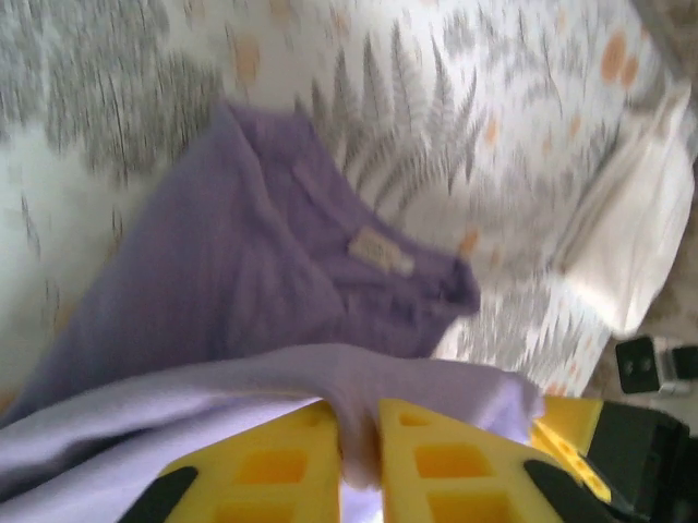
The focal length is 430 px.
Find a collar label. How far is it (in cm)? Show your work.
Pixel: (382, 250)
Endpoints: (376, 266), (390, 240)
Size in pixels = sqrt((390 - 376)^2 + (266 - 240)^2) = 30 px
Physical size: about 1.9 cm
Depth = focal length * physical size / size in pixels = 430 * 1.9 / 30 = 27.2 cm
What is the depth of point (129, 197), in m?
0.171
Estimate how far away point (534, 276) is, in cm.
41.5
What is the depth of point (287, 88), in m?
0.196
